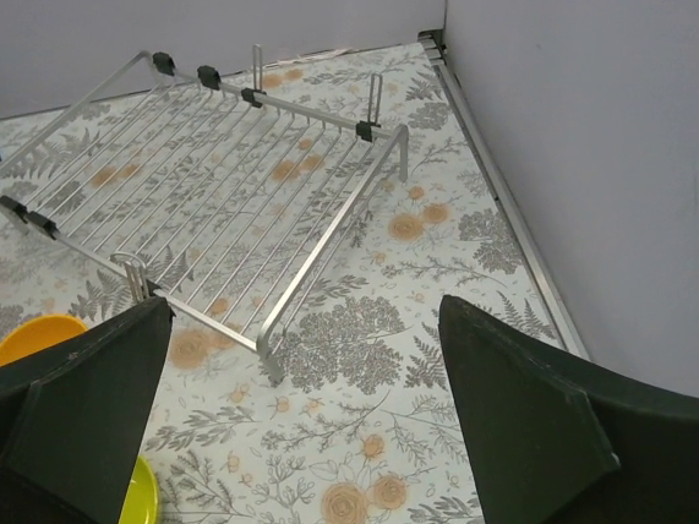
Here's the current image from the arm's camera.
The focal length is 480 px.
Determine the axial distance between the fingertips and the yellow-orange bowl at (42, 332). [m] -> Approx. 0.162 m.
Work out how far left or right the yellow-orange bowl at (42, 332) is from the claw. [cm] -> 26.9 cm left to line up with the yellow-orange bowl at (42, 332).
